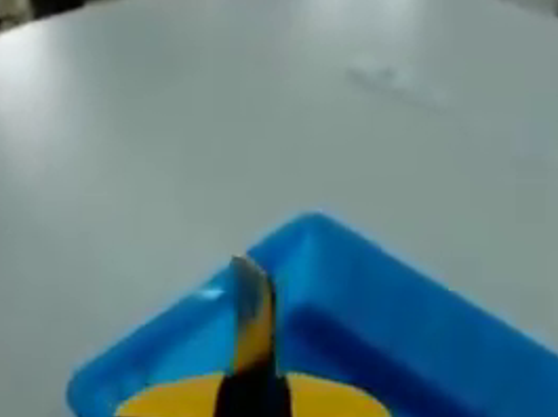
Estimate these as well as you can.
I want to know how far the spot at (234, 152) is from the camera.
31.3 cm

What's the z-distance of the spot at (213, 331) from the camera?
17.0 cm

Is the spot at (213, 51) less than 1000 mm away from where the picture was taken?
yes

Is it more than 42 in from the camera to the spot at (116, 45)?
no

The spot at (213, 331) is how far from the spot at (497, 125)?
31.1 cm

